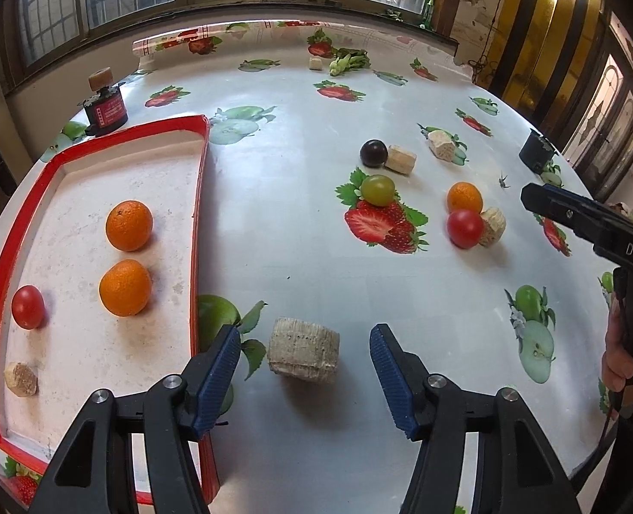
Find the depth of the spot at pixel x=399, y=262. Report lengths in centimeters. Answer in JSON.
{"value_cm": 18.4}
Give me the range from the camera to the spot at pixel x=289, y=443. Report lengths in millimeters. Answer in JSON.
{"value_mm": 112}
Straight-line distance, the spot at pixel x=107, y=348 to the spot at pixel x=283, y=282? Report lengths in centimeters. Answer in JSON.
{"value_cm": 12.3}
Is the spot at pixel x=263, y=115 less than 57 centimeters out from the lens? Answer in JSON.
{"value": true}
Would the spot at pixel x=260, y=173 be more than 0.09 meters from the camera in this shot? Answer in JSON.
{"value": true}
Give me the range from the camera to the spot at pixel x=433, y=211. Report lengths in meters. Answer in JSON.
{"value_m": 0.220}
